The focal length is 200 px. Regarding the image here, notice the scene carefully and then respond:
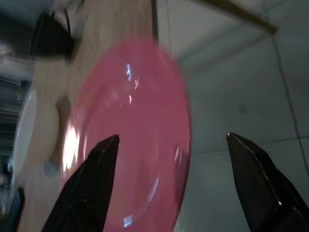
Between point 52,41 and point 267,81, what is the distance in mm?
823

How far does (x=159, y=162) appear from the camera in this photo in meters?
0.158

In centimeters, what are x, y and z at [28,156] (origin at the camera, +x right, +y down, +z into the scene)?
(-19.8, 6.6, 31.4)

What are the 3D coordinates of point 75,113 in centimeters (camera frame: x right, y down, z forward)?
(-10.5, -0.3, 26.3)

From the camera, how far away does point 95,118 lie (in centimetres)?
24.8

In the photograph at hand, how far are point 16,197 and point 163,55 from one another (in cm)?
55.8

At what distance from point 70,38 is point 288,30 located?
0.866 m

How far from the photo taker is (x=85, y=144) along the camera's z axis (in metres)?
0.255

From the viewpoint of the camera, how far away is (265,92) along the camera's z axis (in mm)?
851

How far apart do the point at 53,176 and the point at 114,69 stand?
0.236 metres

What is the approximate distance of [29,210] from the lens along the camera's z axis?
423 mm

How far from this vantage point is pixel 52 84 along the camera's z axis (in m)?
0.476

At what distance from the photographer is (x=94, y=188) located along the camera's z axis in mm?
74

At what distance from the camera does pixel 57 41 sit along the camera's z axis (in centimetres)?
38.5

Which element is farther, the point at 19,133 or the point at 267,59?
the point at 267,59

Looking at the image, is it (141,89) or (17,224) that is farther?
(17,224)

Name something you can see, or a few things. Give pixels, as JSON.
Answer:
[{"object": "plate", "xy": [130, 136]}]

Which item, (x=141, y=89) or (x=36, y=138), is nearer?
(x=141, y=89)
